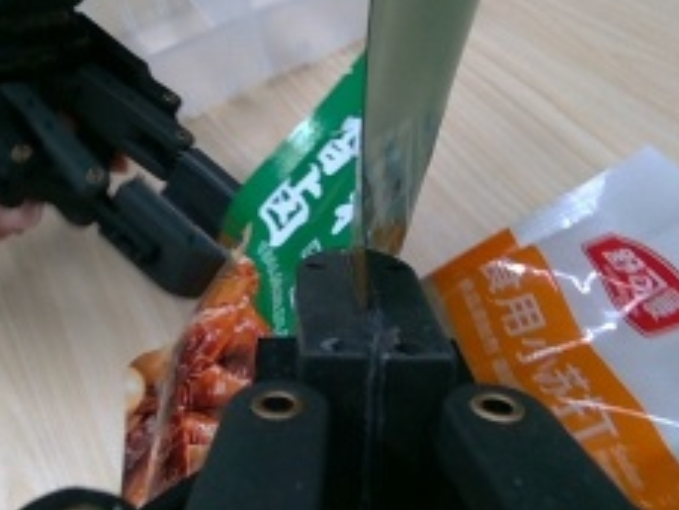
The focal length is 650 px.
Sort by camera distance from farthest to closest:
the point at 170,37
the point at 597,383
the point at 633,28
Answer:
the point at 170,37 > the point at 633,28 > the point at 597,383

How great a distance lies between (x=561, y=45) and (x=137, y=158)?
24.9cm

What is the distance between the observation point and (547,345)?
20.6 cm

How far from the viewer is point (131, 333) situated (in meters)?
0.278

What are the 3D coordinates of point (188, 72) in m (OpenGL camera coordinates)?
(-0.081, 0.098, -0.340)

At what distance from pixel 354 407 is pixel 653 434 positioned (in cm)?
12.8

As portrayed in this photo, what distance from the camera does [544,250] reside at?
0.224 meters

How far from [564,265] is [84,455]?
0.624 ft

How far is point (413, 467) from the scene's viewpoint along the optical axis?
0.078 m

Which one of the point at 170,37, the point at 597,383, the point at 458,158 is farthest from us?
the point at 170,37

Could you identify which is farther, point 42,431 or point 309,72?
point 309,72

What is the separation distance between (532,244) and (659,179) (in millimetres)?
49

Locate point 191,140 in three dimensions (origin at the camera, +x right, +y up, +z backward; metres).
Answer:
(-0.056, 0.043, -0.237)

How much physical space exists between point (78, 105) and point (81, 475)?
14.1cm

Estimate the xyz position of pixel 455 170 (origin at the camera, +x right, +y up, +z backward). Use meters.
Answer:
(0.055, 0.041, -0.317)

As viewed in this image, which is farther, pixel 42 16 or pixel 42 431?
pixel 42 431

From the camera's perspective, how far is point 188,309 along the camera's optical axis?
282 millimetres

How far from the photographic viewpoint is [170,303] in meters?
0.286

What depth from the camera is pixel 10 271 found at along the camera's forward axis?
1.024ft

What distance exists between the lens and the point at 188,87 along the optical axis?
1.143 feet

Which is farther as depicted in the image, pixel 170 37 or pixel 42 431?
pixel 170 37

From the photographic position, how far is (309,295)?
9.3 cm
